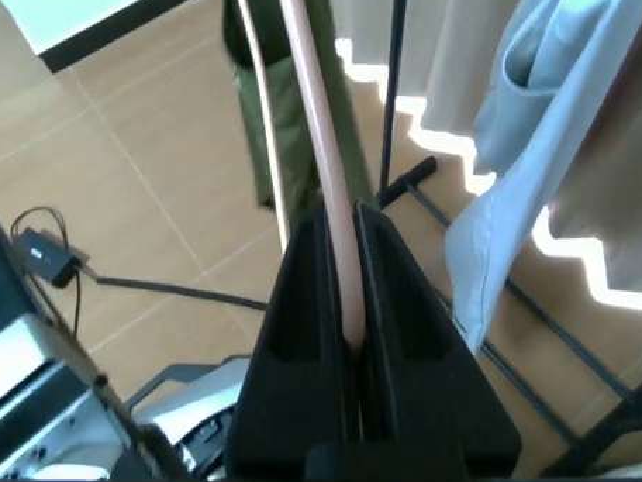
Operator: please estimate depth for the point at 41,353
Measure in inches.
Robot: 13.6
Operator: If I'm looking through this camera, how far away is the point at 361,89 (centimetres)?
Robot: 131.7
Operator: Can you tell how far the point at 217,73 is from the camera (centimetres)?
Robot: 150.6
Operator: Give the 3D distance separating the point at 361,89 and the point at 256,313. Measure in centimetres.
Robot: 69.8
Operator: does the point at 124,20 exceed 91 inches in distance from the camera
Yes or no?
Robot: No.
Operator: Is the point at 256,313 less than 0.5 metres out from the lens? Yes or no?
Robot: No.
